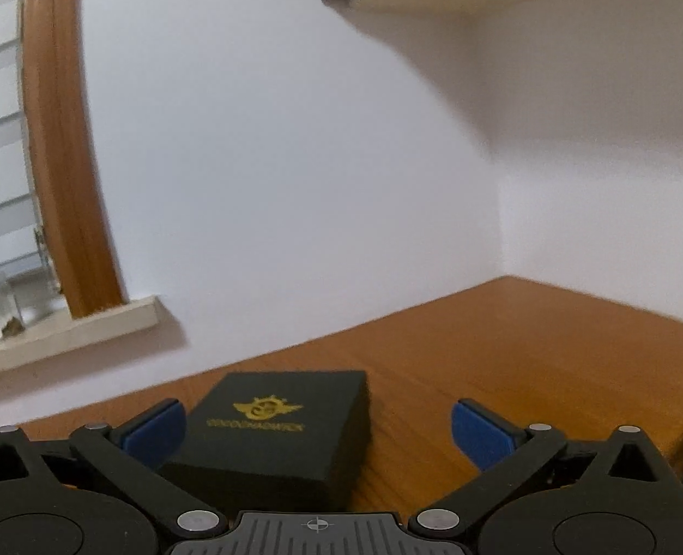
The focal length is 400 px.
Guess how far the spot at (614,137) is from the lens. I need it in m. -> About 0.430 m from the camera.
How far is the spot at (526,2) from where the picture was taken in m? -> 0.465 m or so.
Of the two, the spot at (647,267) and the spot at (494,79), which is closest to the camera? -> The spot at (647,267), by the look of it.
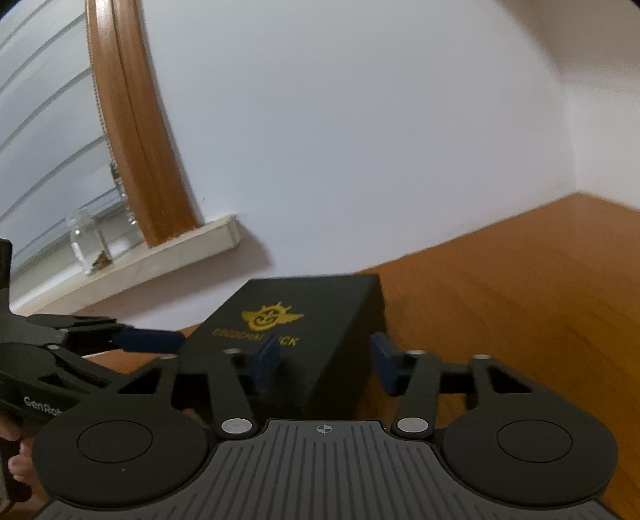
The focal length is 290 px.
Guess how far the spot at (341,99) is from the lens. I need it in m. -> About 0.293 m from the camera.
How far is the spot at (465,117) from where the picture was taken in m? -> 0.319 m or so.
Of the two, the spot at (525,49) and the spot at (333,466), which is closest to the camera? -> The spot at (333,466), by the look of it.
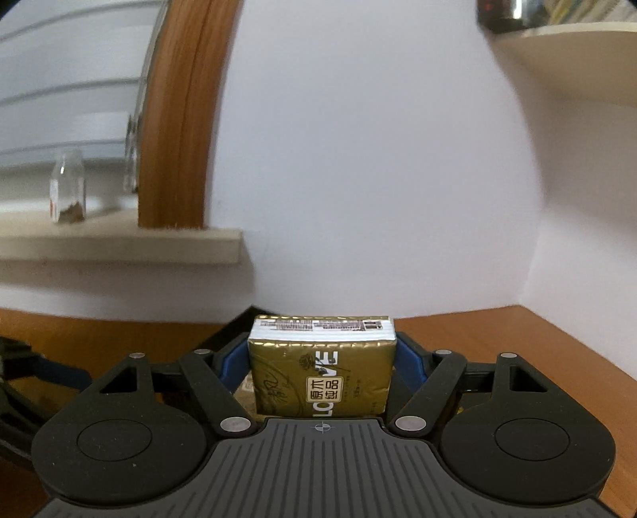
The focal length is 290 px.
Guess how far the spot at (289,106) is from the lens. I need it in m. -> About 0.278 m from the camera.
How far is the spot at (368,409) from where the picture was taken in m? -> 0.115 m or so.
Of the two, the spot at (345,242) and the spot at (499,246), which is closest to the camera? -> The spot at (345,242), by the look of it.
